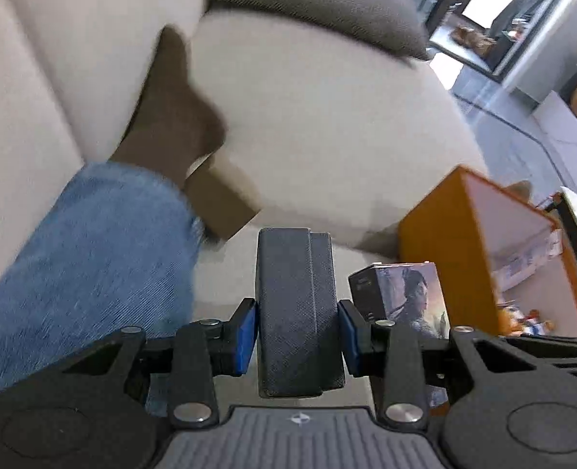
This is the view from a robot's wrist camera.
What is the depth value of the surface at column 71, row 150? 23.6 cm
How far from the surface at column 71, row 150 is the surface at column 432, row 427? 28.2 cm
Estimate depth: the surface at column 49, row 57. 19.3 cm
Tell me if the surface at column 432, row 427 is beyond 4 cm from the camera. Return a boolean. true
